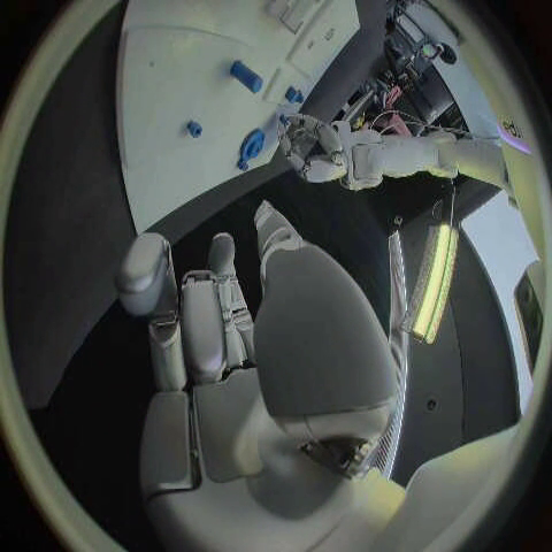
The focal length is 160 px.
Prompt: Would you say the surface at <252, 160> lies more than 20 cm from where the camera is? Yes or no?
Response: yes

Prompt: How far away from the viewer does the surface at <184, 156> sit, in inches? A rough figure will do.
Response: 7 in

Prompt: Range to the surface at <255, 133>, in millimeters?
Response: 256 mm

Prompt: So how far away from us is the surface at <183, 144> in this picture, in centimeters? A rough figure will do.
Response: 15 cm

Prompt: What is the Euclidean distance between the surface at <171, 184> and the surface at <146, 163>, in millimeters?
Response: 64 mm

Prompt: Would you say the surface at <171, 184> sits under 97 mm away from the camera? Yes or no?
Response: no

